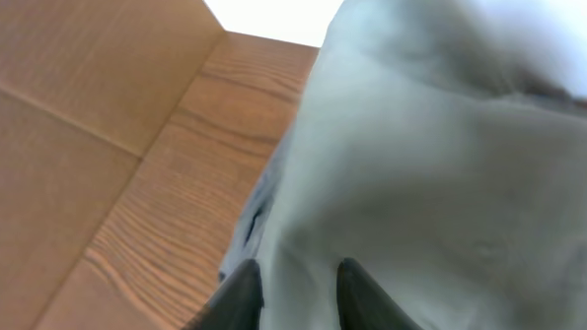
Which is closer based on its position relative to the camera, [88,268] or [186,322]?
[186,322]

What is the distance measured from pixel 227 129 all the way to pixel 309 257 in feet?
0.652

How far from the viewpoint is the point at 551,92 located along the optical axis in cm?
26.1

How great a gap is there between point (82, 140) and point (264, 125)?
201 millimetres

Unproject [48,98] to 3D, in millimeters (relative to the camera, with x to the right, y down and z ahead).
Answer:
(-239, -65, 313)

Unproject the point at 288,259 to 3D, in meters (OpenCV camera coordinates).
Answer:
(-0.004, 0.080, 0.272)

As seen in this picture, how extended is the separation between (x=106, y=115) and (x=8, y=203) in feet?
0.410

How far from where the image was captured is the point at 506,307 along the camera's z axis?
213 millimetres

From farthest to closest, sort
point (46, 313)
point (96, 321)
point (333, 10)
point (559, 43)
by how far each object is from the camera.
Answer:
point (46, 313) > point (96, 321) > point (333, 10) > point (559, 43)

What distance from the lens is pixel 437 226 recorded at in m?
0.246

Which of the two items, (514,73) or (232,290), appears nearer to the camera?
(232,290)

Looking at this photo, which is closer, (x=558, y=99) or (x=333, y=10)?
(x=558, y=99)

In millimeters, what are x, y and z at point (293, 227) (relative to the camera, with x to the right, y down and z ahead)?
(0, 54, 281)

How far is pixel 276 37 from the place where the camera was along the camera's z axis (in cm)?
41.8

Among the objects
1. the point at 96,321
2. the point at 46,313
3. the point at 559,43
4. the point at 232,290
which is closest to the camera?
the point at 232,290

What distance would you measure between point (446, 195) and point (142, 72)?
13.99 inches

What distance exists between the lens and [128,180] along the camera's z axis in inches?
16.33

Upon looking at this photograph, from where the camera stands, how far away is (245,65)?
0.427 metres

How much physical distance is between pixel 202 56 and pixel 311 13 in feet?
0.607

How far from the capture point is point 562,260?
0.683 ft

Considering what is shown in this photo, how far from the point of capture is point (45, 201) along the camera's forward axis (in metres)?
0.344

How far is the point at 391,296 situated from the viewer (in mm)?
238

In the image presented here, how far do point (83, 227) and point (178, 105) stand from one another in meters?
0.190
